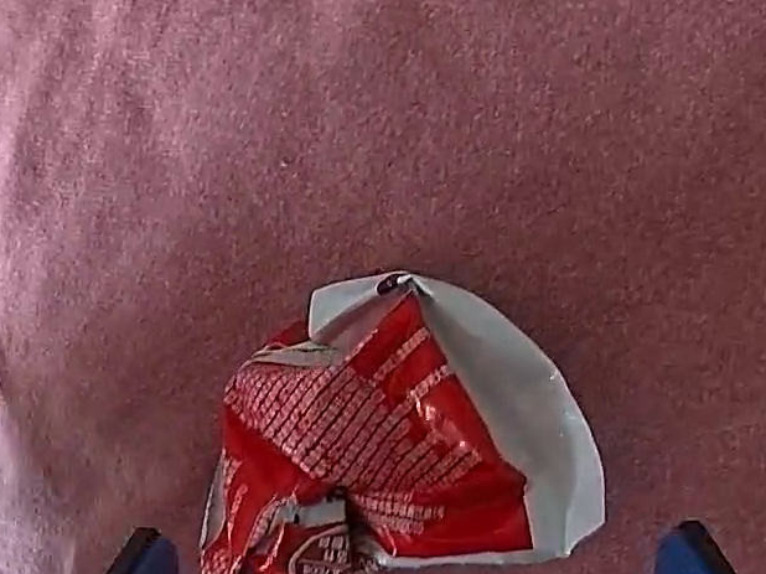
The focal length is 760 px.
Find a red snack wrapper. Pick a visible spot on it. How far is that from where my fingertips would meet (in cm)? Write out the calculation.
Where the fingertips would meet: at (421, 547), depth ≈ 12.9 cm
Red snack wrapper: at (384, 472), depth ≈ 13.6 cm
Ahead = object depth − fingertip depth = 13.6 − 12.9 = 0.7 cm
Right of the fingertips ≈ -0.7 cm
Down from the fingertips ≈ -1.2 cm
Total distance = √(ahead² + right² + down²) = √(0.7² + (-0.7)² + (-1.2)²) = 1.6 cm
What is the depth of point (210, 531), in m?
0.167
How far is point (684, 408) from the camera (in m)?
0.137
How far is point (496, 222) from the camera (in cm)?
15.1
